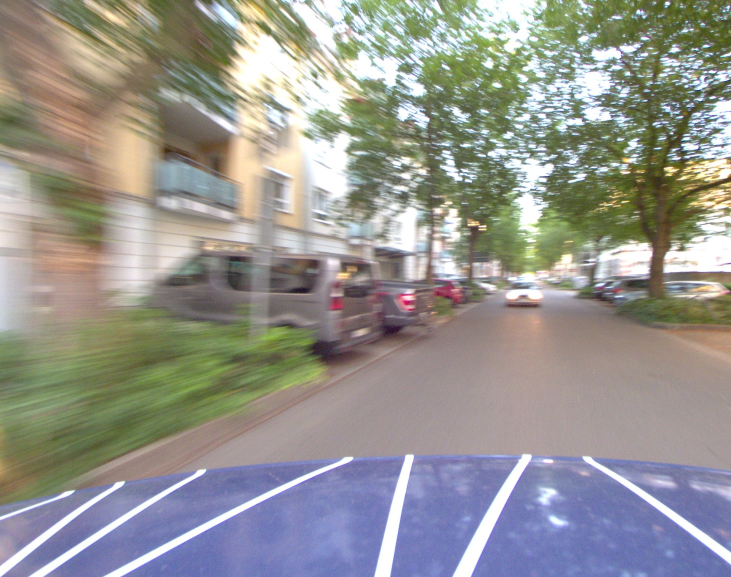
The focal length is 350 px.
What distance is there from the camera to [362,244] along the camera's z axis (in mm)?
19083

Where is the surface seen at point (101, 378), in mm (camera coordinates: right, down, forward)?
(-2262, 774, 3364)

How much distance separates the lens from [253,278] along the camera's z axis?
16.4 ft

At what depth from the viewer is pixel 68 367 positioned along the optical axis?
3114 mm

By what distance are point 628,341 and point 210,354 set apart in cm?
983

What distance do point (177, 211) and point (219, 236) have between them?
7.50 ft

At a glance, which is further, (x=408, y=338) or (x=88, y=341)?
(x=408, y=338)

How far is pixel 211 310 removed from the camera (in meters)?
6.57

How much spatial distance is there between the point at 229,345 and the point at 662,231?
1488 centimetres

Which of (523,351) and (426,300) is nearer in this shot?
(523,351)

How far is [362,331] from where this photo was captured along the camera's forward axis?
6.48m

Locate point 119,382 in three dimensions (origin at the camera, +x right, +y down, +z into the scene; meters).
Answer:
(-2.34, 0.91, 3.73)

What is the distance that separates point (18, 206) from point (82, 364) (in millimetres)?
1287

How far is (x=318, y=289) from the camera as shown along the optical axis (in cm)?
569

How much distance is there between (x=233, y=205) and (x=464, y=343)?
26.5ft

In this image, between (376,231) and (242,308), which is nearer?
(242,308)

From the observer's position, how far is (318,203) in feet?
56.5

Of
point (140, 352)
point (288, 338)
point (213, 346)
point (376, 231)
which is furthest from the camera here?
point (376, 231)

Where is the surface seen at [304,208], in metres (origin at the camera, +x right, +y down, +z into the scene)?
(-2.61, -3.58, 15.80)

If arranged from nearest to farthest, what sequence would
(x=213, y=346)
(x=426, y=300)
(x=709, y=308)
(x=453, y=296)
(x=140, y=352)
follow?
(x=140, y=352) → (x=213, y=346) → (x=426, y=300) → (x=709, y=308) → (x=453, y=296)

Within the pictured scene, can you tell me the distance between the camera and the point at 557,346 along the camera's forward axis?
8.02m

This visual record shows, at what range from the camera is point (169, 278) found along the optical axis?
23.3 ft

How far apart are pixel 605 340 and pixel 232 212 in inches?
473
